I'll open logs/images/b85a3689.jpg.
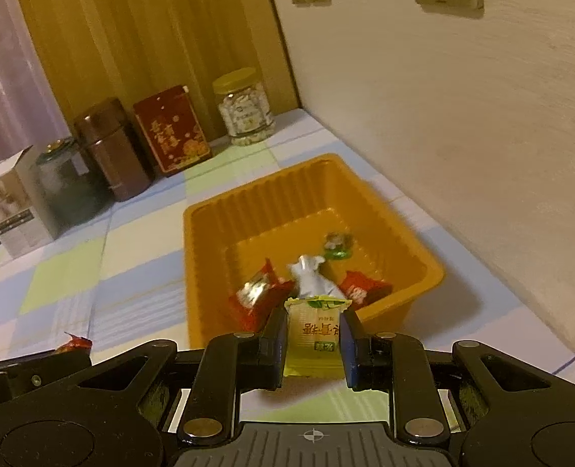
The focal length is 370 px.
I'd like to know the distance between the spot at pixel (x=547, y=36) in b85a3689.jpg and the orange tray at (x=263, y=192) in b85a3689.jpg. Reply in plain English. I'd say 37.3 cm.
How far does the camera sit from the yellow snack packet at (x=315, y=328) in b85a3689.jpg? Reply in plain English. Maybe 13.1 cm.
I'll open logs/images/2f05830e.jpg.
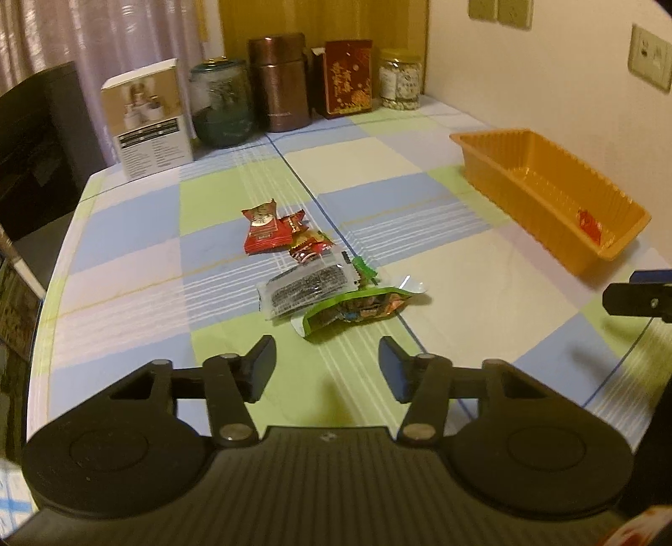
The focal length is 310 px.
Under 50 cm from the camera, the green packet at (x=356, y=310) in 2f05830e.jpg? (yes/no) Yes
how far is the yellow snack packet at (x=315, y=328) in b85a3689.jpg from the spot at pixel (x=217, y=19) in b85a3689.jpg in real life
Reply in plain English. That's roughly 74.1 cm.
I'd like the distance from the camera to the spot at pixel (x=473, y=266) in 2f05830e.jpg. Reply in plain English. Roughly 29.9 cm.
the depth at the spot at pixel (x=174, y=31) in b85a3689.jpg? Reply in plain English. The spot at pixel (x=174, y=31) in b85a3689.jpg sits about 66.7 cm away.
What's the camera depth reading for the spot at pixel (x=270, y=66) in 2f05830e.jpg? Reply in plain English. Roughly 47.7 cm from the viewpoint.
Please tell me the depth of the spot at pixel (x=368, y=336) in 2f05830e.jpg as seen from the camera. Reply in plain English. I'd say 25.3 cm.
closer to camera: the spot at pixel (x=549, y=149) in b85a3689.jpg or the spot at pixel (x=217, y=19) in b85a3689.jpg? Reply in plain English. the spot at pixel (x=549, y=149) in b85a3689.jpg
